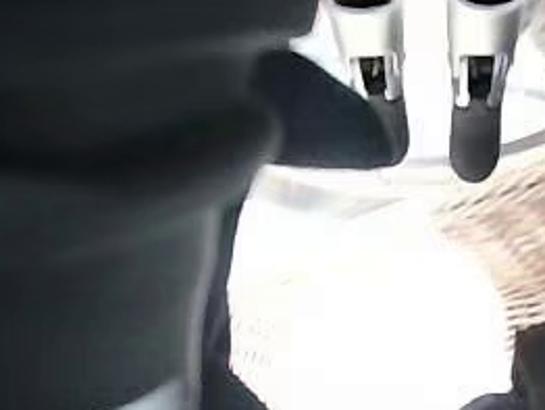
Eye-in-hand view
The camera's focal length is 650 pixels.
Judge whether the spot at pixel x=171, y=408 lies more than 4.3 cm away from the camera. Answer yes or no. Yes
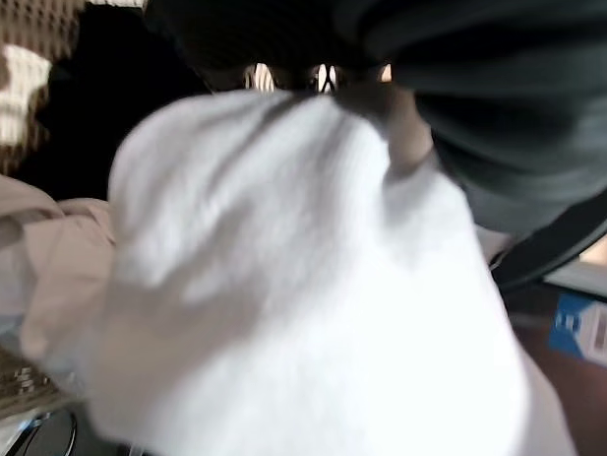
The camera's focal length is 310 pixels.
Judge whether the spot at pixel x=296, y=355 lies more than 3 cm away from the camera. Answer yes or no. Yes
